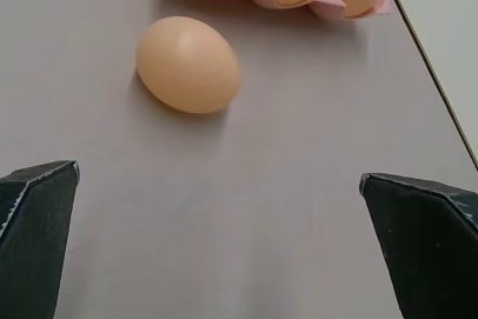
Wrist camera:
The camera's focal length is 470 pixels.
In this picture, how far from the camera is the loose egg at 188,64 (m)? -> 0.190 m
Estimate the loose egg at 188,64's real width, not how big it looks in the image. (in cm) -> 4.7 cm
